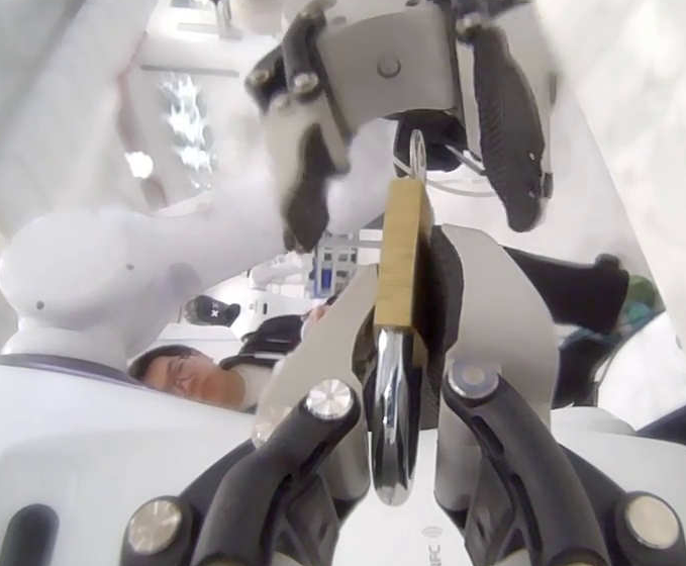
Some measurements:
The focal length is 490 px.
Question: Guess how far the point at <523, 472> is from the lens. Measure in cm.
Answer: 7.1 cm.

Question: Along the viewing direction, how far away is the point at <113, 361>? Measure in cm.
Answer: 44.2 cm.

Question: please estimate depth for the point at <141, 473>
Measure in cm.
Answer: 30.5 cm.

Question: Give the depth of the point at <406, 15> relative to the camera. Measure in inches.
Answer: 6.2 in.

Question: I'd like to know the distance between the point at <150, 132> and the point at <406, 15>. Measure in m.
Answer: 5.215 m.

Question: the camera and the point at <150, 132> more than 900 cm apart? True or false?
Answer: False.

